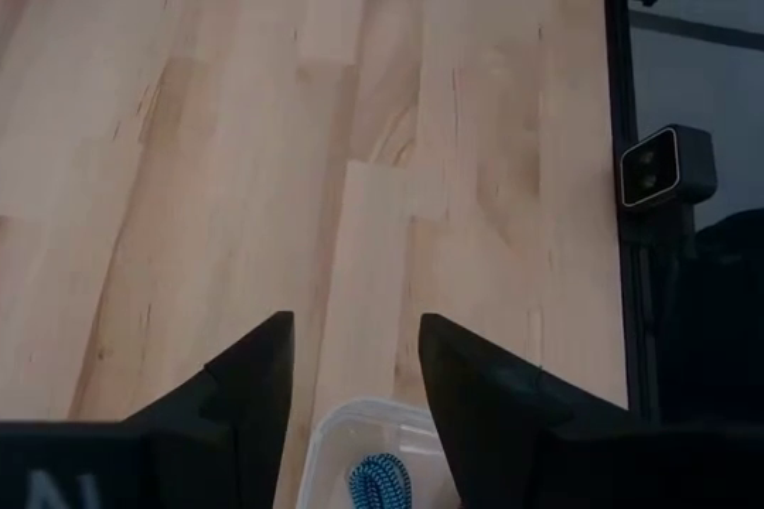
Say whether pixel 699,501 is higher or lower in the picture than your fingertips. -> Lower.
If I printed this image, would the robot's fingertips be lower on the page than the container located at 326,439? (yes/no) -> No.
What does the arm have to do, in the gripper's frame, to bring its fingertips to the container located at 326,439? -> Left: 0.8 cm / down: 13.6 cm / forward: 12.0 cm.
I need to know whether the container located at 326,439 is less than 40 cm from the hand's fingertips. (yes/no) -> Yes.
